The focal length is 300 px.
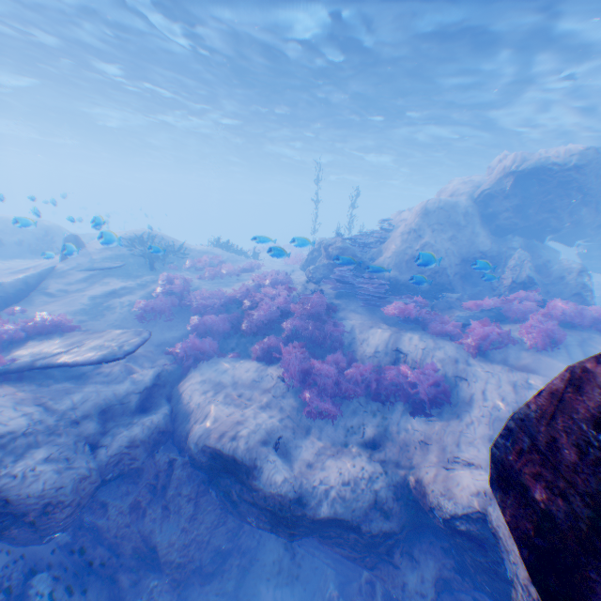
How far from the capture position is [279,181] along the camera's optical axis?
174ft

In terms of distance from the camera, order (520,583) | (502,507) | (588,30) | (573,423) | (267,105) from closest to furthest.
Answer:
1. (573,423)
2. (502,507)
3. (520,583)
4. (588,30)
5. (267,105)

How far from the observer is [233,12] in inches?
496

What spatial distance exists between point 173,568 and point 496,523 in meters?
7.62

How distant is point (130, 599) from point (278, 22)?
20149 millimetres

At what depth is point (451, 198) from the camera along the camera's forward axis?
15.3m

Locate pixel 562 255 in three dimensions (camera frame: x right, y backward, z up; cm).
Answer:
(2238, -2562, 380)

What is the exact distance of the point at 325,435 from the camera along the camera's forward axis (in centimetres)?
781

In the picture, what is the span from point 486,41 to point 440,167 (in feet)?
71.4

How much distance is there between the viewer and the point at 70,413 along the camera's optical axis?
258 inches

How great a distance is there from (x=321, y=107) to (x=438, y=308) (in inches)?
673

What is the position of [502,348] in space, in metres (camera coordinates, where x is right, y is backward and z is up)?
(5.81, -8.62, -1.39)

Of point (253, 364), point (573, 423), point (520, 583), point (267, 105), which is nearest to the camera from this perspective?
point (573, 423)

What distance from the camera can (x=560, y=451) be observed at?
204cm

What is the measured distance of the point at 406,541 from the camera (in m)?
6.61

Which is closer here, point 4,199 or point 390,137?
point 4,199

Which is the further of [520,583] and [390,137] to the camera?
[390,137]

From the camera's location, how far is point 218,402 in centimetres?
809

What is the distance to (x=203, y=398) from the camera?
8.33 metres

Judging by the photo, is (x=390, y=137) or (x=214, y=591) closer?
(x=214, y=591)

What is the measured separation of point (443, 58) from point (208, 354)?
55.7 ft

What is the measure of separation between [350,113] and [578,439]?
2408 centimetres

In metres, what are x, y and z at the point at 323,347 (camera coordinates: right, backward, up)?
(0.79, -10.32, -1.63)
